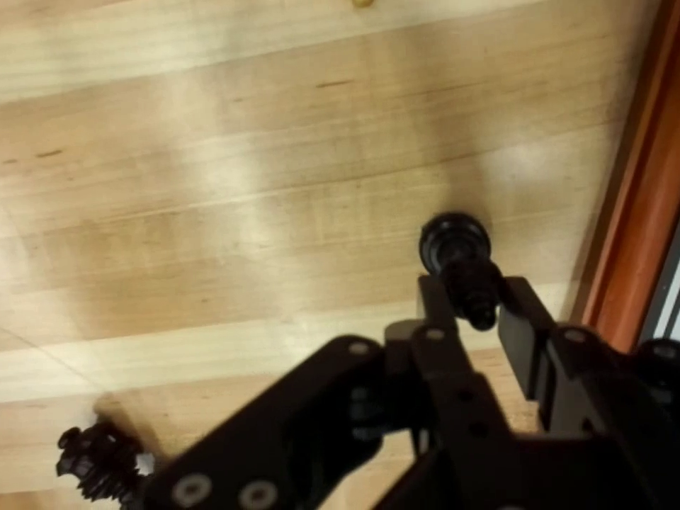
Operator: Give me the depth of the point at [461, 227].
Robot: 18.9 centimetres
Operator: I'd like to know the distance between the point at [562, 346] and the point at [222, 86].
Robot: 15.4 centimetres
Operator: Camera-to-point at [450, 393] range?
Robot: 9.5 centimetres
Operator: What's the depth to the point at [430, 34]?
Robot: 18.4 centimetres
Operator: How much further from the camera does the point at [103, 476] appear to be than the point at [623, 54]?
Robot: 6.1 centimetres
